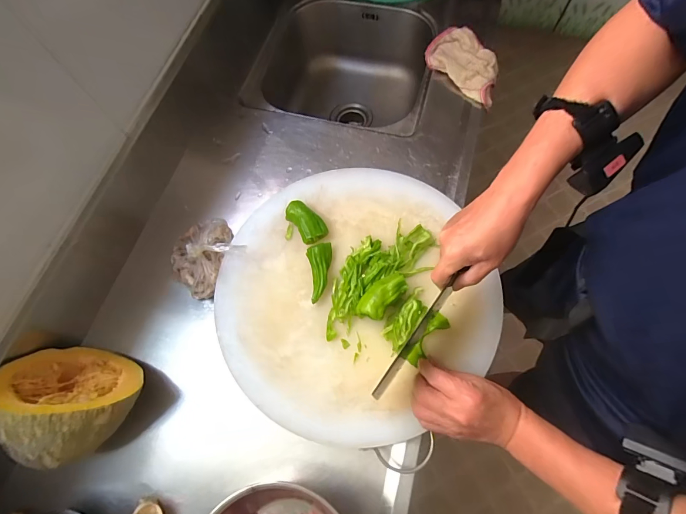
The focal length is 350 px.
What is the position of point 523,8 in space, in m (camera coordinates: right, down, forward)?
(0.748, -1.030, 1.433)

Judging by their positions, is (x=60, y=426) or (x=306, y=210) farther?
(x=306, y=210)

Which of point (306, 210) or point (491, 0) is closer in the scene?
point (306, 210)

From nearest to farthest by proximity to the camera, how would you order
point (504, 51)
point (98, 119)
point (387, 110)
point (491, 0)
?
point (98, 119) < point (387, 110) < point (491, 0) < point (504, 51)

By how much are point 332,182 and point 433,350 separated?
12.00 inches

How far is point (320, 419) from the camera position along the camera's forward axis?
17.47 inches

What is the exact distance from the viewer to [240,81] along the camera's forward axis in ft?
2.352

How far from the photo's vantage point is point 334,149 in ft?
2.105

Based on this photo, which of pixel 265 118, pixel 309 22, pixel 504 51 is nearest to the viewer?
pixel 265 118

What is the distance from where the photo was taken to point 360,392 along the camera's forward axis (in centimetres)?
45.5

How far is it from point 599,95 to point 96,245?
28.35 inches

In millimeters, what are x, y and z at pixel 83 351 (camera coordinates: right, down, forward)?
(-364, 133, 485)

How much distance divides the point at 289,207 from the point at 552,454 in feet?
1.473

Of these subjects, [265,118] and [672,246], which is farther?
[265,118]

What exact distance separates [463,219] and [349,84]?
728mm

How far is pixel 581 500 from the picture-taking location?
327 millimetres

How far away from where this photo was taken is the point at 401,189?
0.568m

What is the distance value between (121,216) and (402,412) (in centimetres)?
57.8

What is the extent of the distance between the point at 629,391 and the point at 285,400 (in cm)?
38.0

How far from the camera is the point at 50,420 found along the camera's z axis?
0.370 meters

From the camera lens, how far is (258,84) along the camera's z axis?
2.381 feet

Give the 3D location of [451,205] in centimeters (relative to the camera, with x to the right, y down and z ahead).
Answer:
(17.5, -8.3, 55.5)

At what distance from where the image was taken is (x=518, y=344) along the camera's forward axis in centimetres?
124.0
